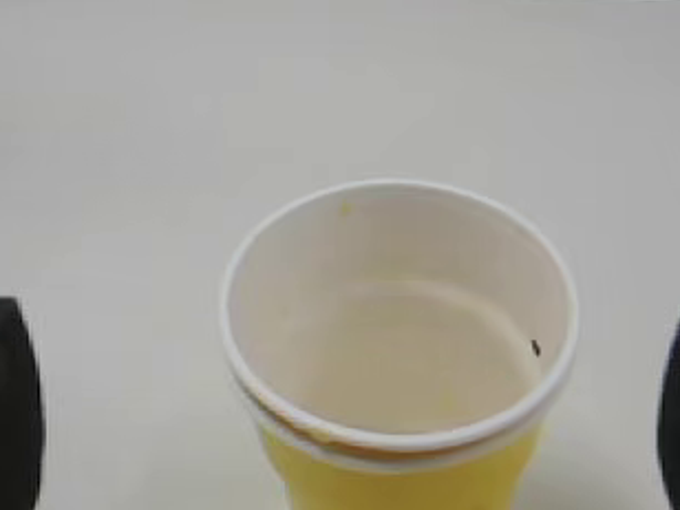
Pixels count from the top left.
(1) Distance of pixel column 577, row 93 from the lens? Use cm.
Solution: 39.8 centimetres
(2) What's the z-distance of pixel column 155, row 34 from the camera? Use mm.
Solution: 441 millimetres
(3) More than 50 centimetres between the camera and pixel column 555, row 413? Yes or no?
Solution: no
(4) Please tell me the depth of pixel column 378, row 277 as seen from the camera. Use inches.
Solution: 9.9 inches
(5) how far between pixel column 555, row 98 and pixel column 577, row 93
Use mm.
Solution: 9 millimetres
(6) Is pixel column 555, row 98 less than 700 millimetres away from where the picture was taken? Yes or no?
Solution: yes
